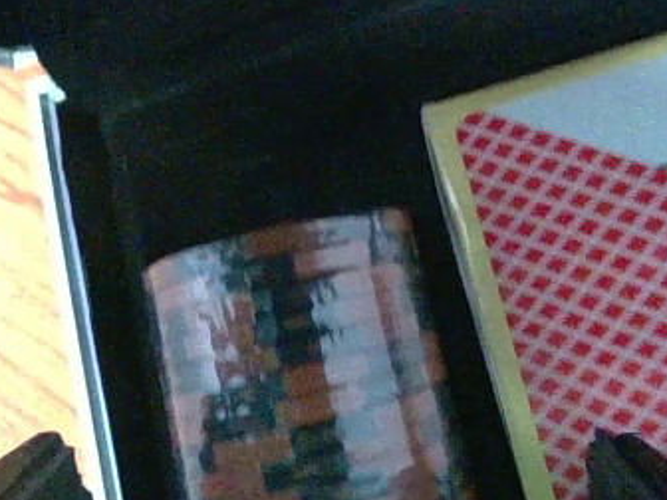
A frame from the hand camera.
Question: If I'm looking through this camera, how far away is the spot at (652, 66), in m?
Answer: approximately 0.101 metres

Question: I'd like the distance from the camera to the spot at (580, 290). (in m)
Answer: approximately 0.102 metres

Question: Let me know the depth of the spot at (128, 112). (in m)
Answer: approximately 0.113 metres

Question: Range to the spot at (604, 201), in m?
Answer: approximately 0.102 metres

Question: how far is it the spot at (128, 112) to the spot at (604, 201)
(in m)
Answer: approximately 0.068 metres

